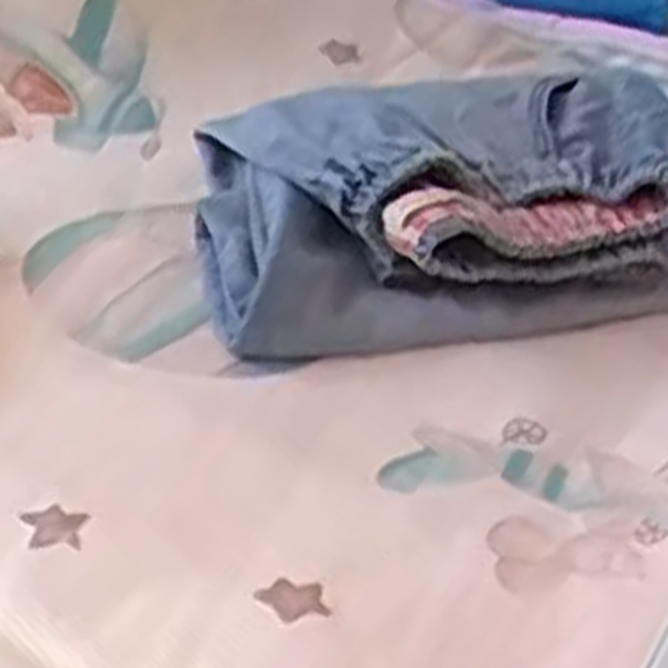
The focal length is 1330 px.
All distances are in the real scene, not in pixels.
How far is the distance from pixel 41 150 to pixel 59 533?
352 mm

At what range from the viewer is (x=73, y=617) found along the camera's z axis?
0.52 meters

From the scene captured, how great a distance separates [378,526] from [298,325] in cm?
12.6

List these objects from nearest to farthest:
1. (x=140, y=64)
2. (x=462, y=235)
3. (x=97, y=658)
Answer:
(x=97, y=658) < (x=462, y=235) < (x=140, y=64)

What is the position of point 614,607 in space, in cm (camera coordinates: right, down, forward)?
(11.2, 10.9, 52.5)

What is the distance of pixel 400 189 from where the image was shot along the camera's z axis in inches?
26.89

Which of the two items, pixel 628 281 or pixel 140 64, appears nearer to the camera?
pixel 628 281

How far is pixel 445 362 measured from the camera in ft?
2.11

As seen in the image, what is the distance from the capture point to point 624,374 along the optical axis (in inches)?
25.84

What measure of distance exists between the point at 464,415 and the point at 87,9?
445 millimetres

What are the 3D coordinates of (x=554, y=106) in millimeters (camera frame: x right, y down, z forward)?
(135, -140, 817)

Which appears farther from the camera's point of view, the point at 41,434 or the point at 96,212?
the point at 96,212

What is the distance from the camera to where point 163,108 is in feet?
2.84

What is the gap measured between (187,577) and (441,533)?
108 mm

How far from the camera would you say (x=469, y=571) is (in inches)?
21.40

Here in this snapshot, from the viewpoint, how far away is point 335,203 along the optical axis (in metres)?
0.69

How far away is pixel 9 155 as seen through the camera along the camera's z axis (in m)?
0.84

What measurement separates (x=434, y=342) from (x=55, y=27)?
1.282ft

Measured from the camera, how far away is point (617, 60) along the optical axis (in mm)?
966

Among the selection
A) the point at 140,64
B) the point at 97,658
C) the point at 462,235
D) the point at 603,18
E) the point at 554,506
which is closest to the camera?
the point at 97,658

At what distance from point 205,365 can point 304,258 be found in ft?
0.25

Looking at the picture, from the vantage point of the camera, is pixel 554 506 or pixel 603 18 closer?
pixel 554 506

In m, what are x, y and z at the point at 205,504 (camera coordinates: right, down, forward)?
(-0.054, 0.072, 0.564)
